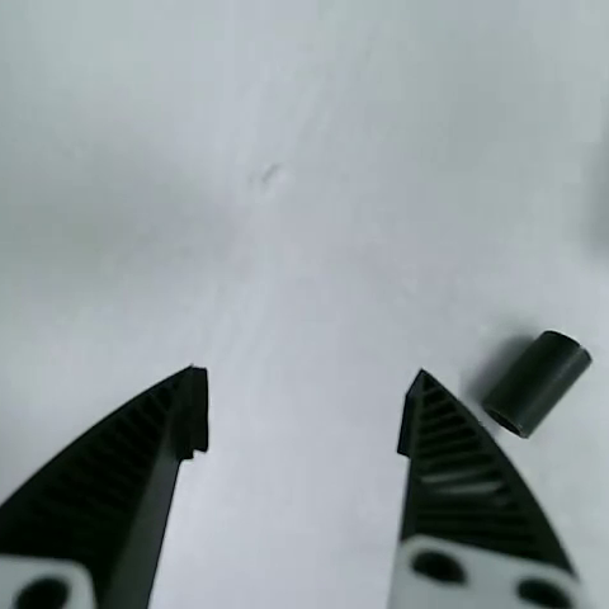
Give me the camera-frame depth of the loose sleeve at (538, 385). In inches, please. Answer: The camera is 7 inches from the loose sleeve at (538, 385).
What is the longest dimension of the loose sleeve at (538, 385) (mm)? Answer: About 35 millimeters.
